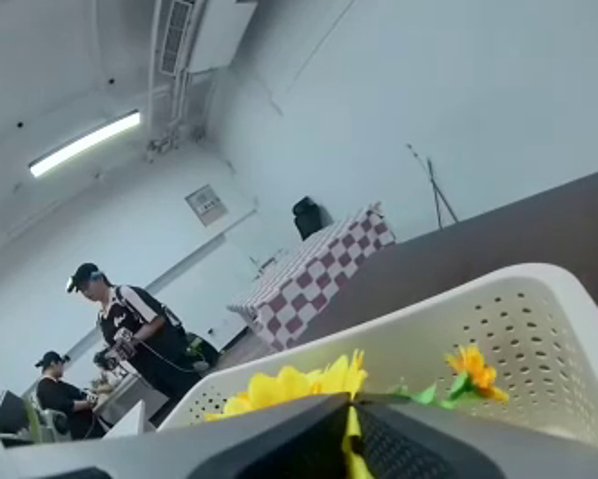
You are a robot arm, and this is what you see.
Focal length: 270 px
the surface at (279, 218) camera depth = 4071 mm
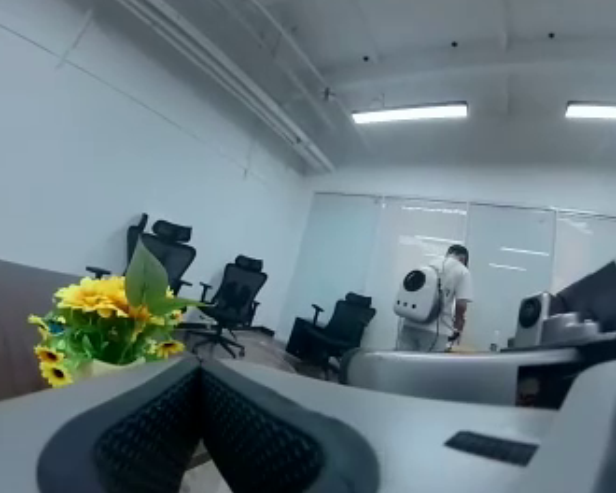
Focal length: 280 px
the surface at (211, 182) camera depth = 2891 mm
